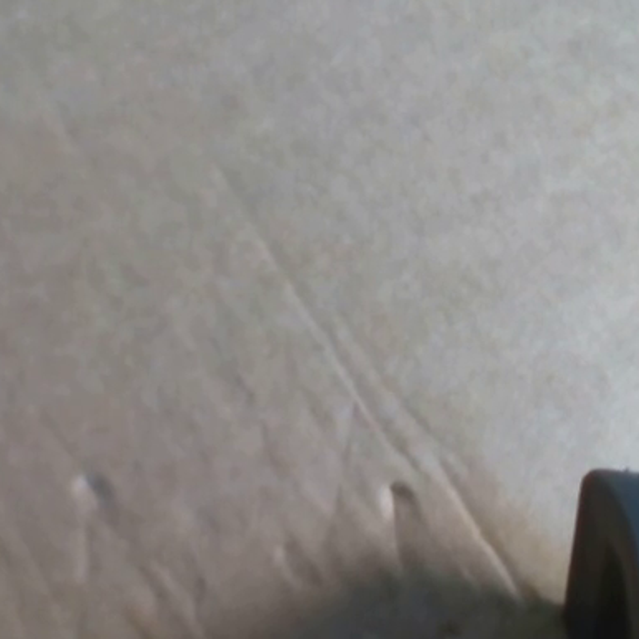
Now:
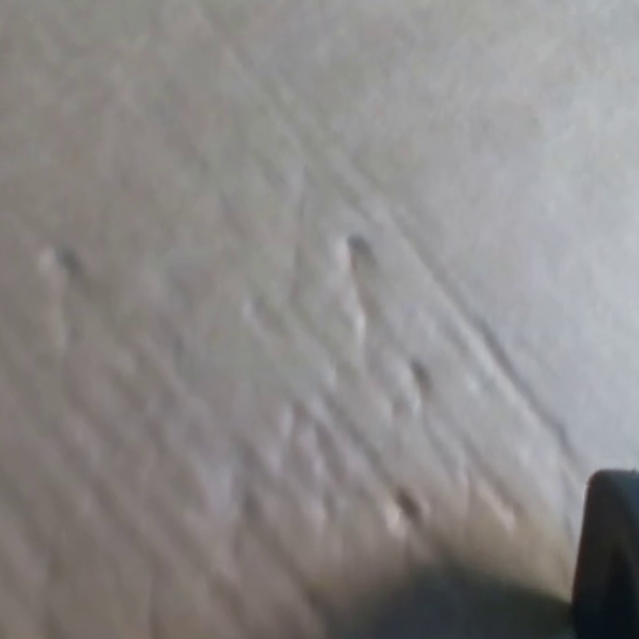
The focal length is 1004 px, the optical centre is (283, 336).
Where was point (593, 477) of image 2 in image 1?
on the gripper
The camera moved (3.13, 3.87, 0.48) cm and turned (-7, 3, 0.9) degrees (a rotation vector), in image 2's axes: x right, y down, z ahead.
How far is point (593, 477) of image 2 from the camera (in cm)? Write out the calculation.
Match in image 1: it moves with the camera, so can't triangulate
Depth by eye ~ 11.8 cm
